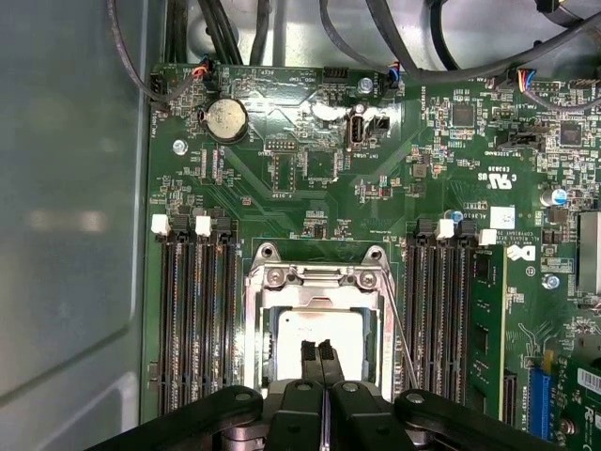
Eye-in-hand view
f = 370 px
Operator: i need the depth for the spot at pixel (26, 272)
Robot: 0.110m
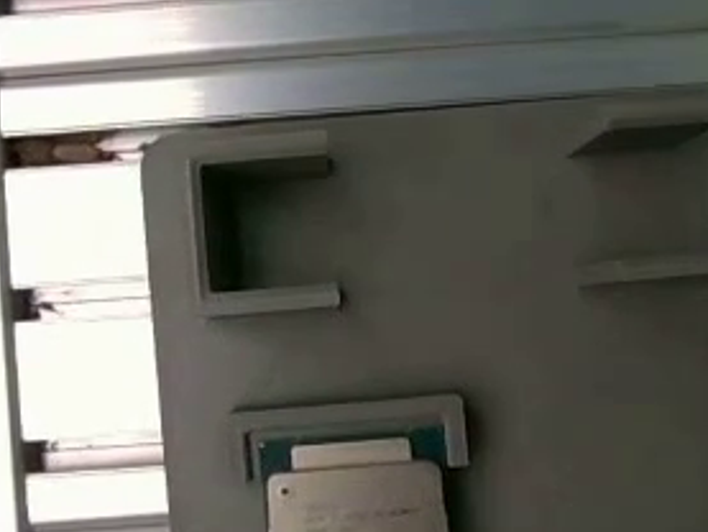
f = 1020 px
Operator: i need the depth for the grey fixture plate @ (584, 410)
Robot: 0.258m
